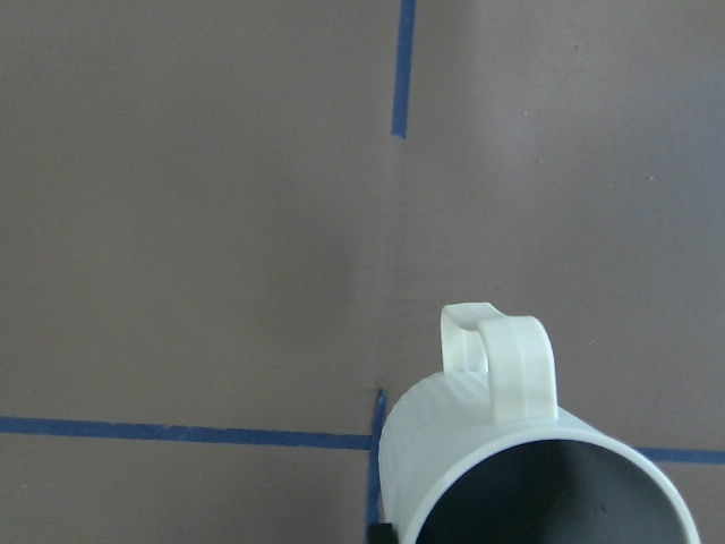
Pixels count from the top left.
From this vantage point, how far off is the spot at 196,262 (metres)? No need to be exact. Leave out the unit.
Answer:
0.34
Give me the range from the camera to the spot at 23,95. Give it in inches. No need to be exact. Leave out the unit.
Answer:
13
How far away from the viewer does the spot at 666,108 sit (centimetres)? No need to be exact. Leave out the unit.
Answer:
37
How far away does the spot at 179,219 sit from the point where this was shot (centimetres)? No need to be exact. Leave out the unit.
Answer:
33
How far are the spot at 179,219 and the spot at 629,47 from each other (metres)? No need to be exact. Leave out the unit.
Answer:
0.33
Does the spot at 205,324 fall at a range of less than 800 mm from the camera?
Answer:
yes
